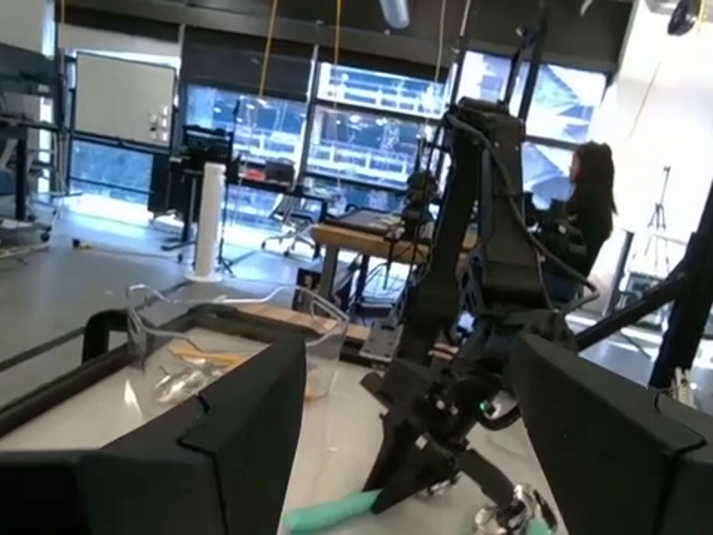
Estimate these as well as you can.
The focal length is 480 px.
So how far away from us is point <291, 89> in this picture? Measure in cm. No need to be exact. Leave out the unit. 459
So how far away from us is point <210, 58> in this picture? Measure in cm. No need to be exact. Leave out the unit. 465
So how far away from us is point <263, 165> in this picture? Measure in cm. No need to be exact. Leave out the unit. 400
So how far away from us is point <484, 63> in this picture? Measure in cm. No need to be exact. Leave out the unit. 431
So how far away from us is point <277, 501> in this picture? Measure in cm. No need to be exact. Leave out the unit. 8
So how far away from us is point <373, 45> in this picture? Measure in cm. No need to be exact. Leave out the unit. 443
